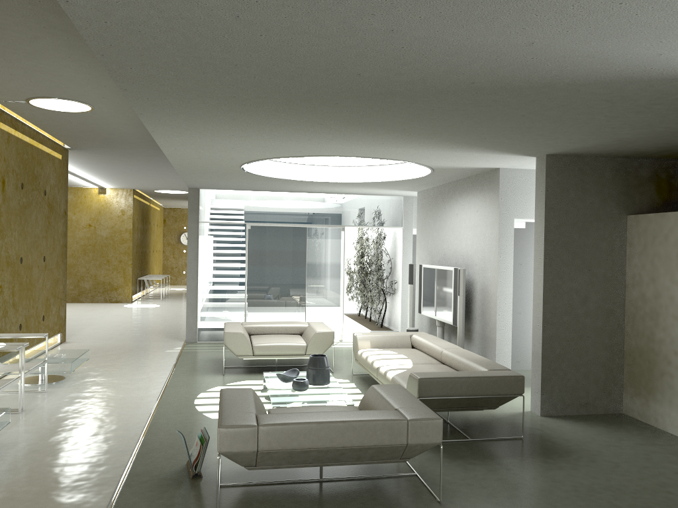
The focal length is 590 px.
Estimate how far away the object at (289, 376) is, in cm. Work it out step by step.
Endpoints: (277, 377), (299, 371)
Physical size ≈ 25.1 cm
Apparent size = √((299 - 277)² + (377 - 371)²) = 23 px
Depth = focal length · physical size / apparent size = 590 · 25.1 / 23 = 643.9 cm
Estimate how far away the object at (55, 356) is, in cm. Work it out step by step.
Endpoints: (48, 357), (66, 356)
Physical size ≈ 21.8 cm
Apparent size = √((66 - 48)² + (357 - 356)²) = 18 px
Depth = focal length · physical size / apparent size = 590 · 21.8 / 18 = 714.6 cm
